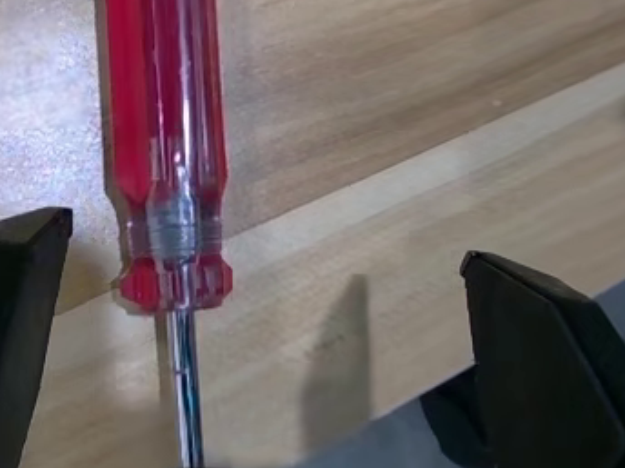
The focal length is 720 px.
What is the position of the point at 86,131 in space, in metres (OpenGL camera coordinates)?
(-0.050, 0.022, -0.152)

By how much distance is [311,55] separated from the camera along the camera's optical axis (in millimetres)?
169

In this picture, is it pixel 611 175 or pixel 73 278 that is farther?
pixel 611 175

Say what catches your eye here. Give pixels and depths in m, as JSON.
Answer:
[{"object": "red-handled screwdriver", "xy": [164, 89], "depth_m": 0.139}]

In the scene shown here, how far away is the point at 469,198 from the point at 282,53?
5.8cm

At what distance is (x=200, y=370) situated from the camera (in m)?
0.157

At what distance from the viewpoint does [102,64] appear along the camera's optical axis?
153 mm

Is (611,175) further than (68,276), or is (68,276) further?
(611,175)

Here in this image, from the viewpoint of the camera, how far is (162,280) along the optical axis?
142 mm

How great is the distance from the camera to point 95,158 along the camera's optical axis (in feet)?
0.499

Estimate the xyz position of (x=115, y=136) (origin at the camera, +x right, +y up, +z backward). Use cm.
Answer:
(-4.1, 2.0, -14.4)

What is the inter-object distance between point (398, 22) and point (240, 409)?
3.91 inches

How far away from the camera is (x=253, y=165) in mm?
163

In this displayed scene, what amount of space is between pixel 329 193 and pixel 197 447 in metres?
0.064

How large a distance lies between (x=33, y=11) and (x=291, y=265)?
0.080 metres

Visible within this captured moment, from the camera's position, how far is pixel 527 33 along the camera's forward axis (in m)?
0.188

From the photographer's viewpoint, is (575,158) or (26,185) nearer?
(26,185)

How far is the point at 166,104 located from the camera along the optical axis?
0.457 feet
